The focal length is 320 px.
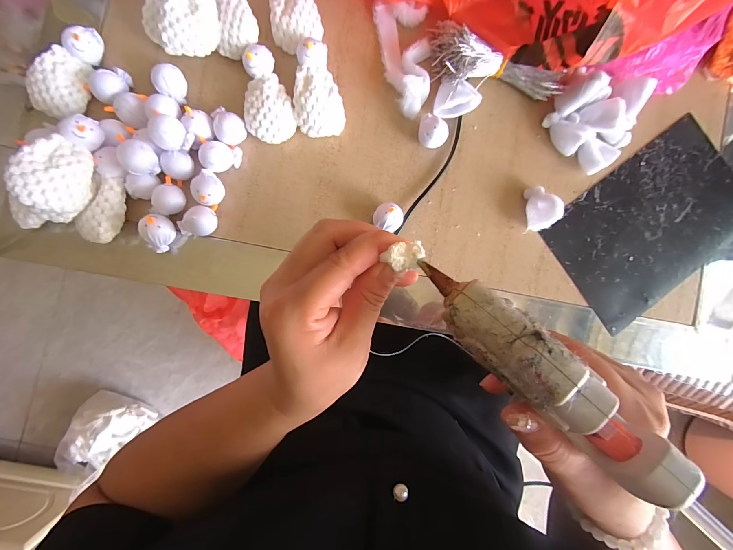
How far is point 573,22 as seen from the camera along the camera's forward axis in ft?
0.848

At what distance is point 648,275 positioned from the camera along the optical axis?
0.313m

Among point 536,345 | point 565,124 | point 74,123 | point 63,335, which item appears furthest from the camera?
point 63,335

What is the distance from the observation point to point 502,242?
306 mm

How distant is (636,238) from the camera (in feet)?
1.025

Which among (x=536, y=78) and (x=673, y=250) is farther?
(x=673, y=250)

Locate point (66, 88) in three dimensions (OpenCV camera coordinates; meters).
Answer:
(-0.243, -0.151, 0.260)

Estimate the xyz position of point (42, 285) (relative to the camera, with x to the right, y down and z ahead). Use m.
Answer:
(-0.934, 0.031, 0.927)

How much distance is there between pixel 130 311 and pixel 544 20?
1107mm

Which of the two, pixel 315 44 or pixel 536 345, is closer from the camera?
pixel 536 345

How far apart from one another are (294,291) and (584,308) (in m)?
0.292

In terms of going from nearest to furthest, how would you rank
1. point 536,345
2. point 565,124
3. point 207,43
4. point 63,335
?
point 536,345 → point 207,43 → point 565,124 → point 63,335

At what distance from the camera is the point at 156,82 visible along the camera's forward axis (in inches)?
10.42

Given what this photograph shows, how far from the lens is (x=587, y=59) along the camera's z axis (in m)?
0.249

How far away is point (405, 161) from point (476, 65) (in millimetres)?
96

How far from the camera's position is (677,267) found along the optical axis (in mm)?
316

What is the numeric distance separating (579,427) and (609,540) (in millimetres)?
125

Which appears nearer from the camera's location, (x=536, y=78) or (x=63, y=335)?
(x=536, y=78)

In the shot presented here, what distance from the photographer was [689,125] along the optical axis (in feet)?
1.036

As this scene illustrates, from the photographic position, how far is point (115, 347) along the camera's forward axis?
93.3 centimetres

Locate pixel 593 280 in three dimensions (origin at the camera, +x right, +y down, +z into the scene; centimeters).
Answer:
(21.9, 0.5, 30.9)

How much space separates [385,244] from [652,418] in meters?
0.148

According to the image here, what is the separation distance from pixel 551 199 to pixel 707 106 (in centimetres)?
20.4
